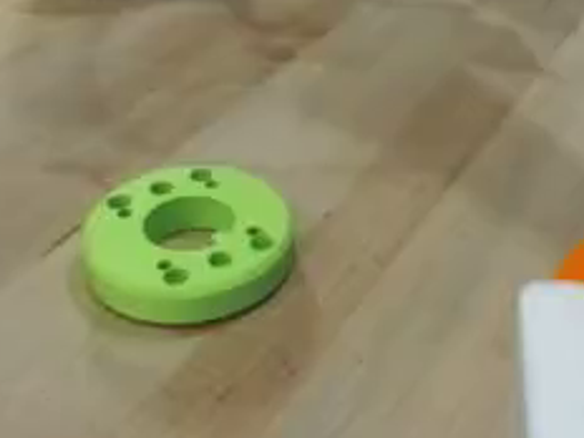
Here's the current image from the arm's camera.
Prompt: Let me know whether pixel (456, 179) is farther from the camera than 26 cm.
Response: Yes

Prompt: Is it more than 70 cm from the camera to pixel (318, 361)?
Response: No

Prompt: Farther one, pixel (565, 252) or pixel (106, 159)? Tell me briefly.
Response: pixel (106, 159)

Prompt: distance pixel (388, 49) and pixel (290, 368)
Tell me briefly.
Response: Close to 26.8 cm.

